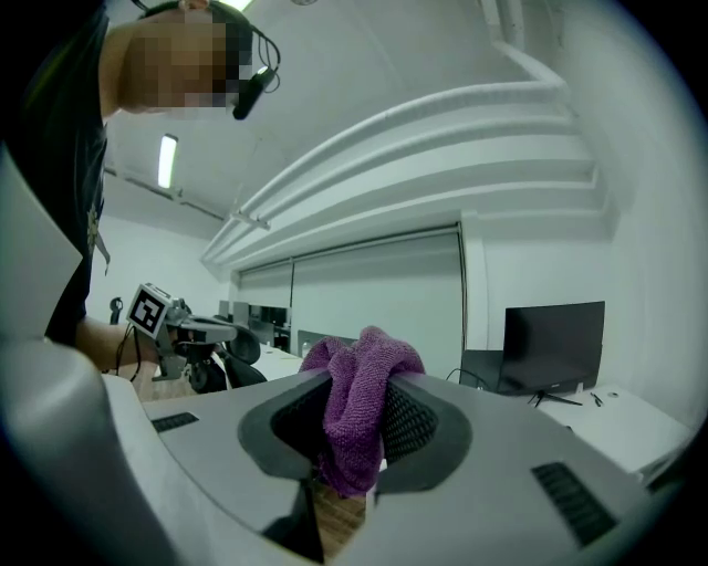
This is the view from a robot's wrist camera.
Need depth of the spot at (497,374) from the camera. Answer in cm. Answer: That's 60.0 centimeters.
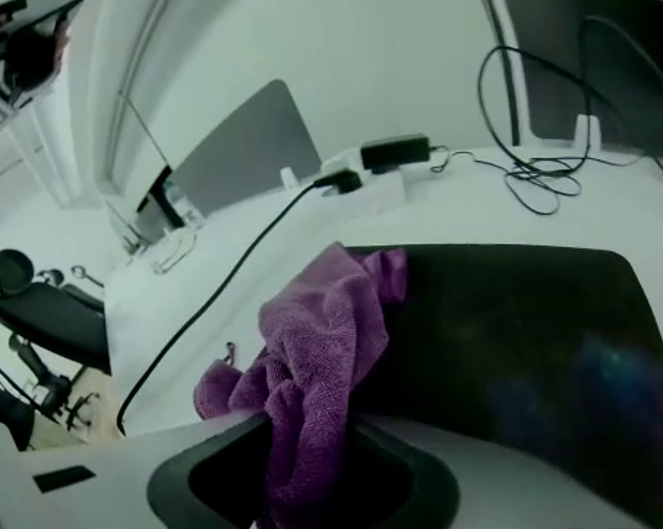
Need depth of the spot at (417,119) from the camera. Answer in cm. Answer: That's 58.4 centimeters.
